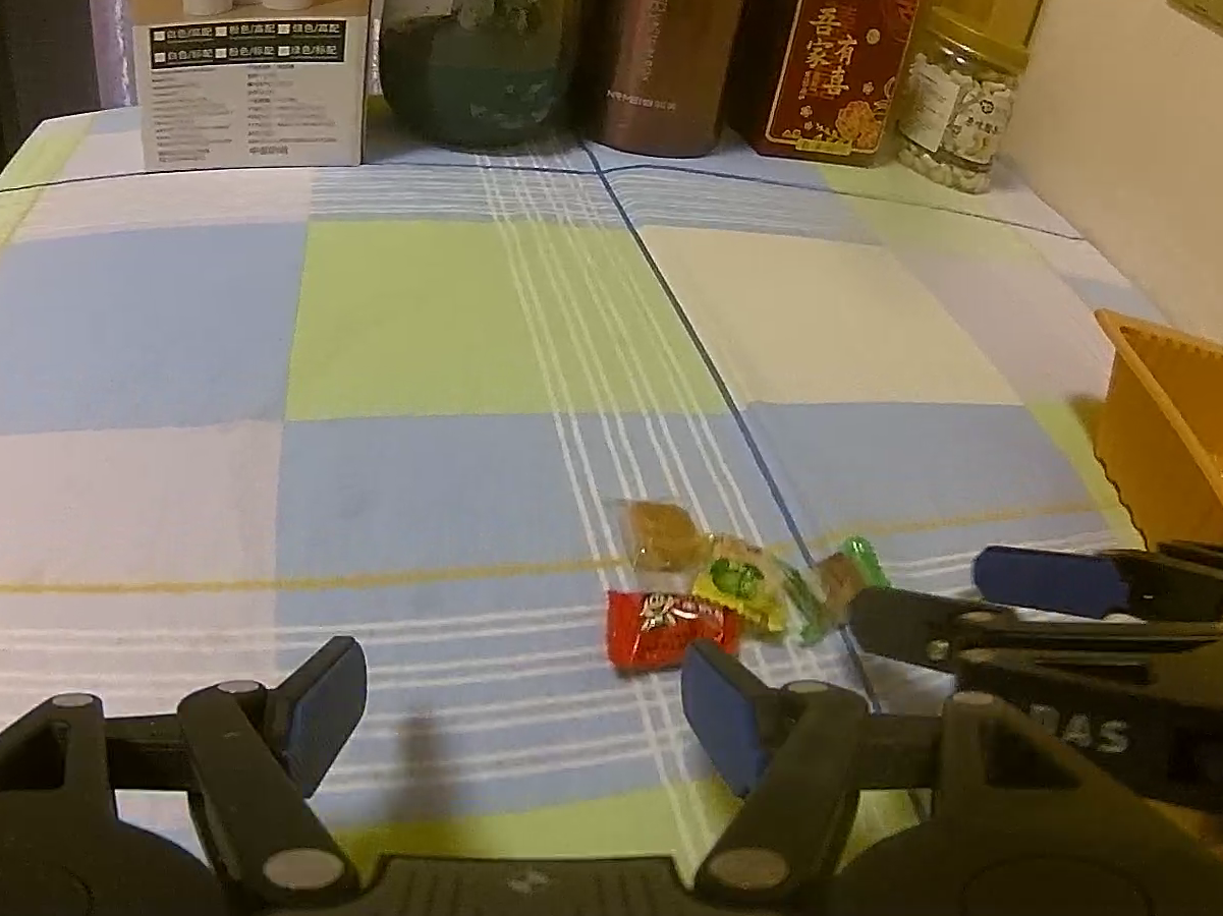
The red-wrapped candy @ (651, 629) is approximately 2 cm in width.
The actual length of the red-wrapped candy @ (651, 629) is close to 4 cm.
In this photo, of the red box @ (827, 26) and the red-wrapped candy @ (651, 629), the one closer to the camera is the red-wrapped candy.
